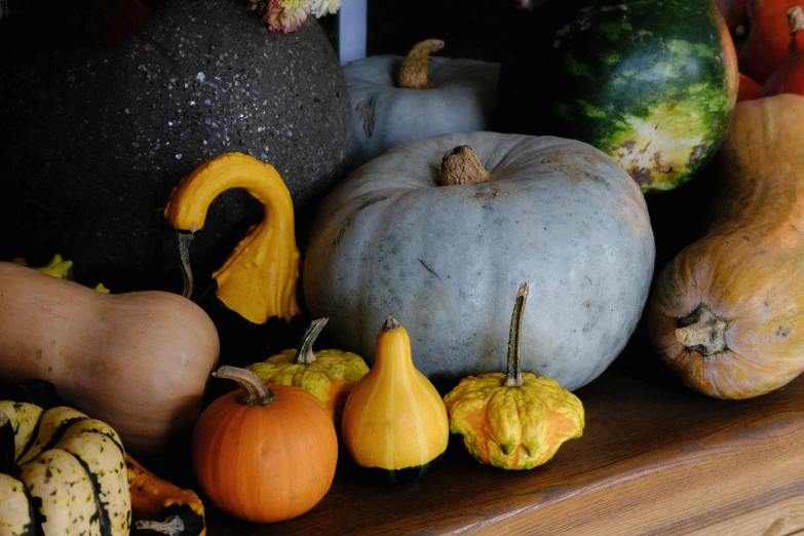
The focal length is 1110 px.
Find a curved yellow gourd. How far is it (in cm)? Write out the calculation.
Pixel: (259, 250)
Opposite edges: (214, 159), (288, 319)
Size in pixels = √((288 − 214)² + (319 − 159)²) = 176 px
True size ≈ 13.9 cm
Distance from the camera = focal length × true size ÷ size in pixels = 1110 × 13.9 ÷ 176 = 87.7 cm
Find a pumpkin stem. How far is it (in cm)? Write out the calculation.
Pixel: (517, 339)
Opposite edges: (511, 386), (522, 283)
Size in pixels = √((522 − 511)² + (386 − 283)²) = 104 px
True size ≈ 7.0 cm
Distance from the camera = focal length × true size ÷ size in pixels = 1110 × 7.0 ÷ 104 = 74.7 cm
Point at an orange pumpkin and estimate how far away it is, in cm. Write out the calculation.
Pixel: (264, 449)
Opposite edges: (215, 373), (313, 504)
Size in pixels = √((313 − 215)² + (504 − 373)²) = 164 px
True size ≈ 10.3 cm
Distance from the camera = focal length × true size ÷ size in pixels = 1110 × 10.3 ÷ 164 = 69.7 cm
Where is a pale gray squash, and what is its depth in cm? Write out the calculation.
Pixel: (485, 256)
Opposite edges: (309, 253), (654, 256)
Size in pixels = √((654 − 309)² + (256 − 253)²) = 345 px
True size ≈ 25.7 cm
Distance from the camera = focal length × true size ÷ size in pixels = 1110 × 25.7 ÷ 345 = 82.7 cm
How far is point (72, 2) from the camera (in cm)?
80.1
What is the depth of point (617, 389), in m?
0.897
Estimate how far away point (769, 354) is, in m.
0.829
